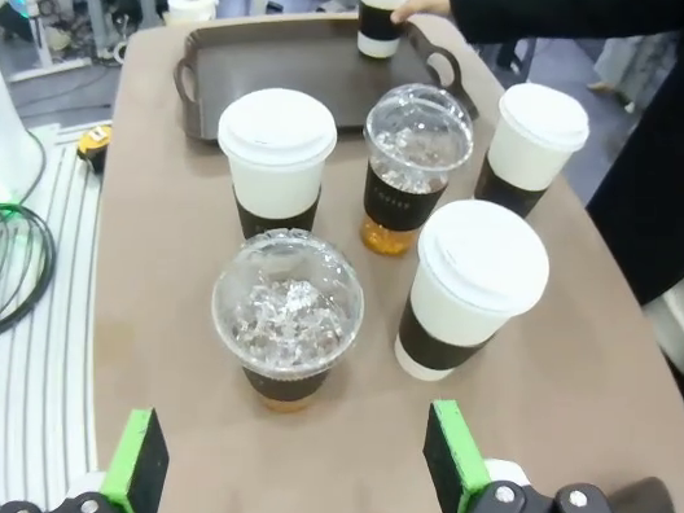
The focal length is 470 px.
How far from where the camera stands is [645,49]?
82.58 inches

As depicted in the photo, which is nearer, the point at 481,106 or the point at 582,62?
the point at 481,106

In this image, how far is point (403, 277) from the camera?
470mm

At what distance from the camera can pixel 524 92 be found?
1.343 ft

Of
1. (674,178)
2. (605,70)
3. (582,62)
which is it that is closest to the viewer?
(674,178)

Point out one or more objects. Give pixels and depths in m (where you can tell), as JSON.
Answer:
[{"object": "white cup", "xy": [467, 286], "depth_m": 0.274}, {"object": "clear cup", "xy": [286, 318]}]

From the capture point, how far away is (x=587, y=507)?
0.249ft

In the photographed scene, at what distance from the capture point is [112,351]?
0.39 m

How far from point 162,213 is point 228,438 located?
0.26 m

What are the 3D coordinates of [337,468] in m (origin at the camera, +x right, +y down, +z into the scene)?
(-0.004, 0.171, 0.355)

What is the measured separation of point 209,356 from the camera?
399 mm

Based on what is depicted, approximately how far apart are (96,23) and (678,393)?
2771 millimetres

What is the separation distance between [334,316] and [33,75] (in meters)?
2.70

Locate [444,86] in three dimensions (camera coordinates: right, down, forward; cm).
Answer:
(15.7, -26.1, 67.7)

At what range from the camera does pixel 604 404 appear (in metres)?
0.41

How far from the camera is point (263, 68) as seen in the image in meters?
0.66

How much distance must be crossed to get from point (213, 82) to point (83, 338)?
39.3 cm

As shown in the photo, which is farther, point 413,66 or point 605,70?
point 605,70
